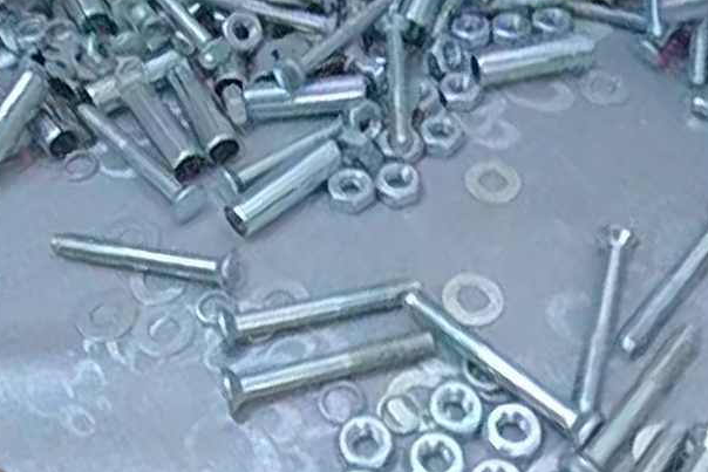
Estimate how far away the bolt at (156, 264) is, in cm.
26.0
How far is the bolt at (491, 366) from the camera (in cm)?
23.0
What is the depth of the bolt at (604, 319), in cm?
23.8
